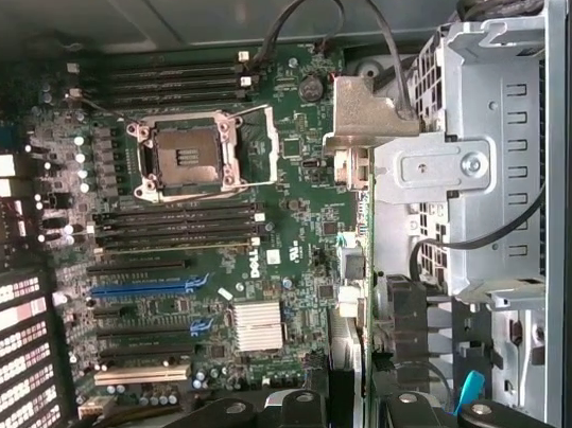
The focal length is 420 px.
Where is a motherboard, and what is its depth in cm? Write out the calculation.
Position in the image: (204, 236)
Opposite edges: (170, 53), (216, 389)
Span in pixels = sqrt((216 - 170)^2 + (389 - 53)^2) = 339 px
True span ≈ 30.9 cm
Depth = focal length * true span / span in pixels = 420 * 30.9 / 339 = 38.3 cm
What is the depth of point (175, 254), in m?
0.382
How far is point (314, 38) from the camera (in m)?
0.356
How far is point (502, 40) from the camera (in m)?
0.246
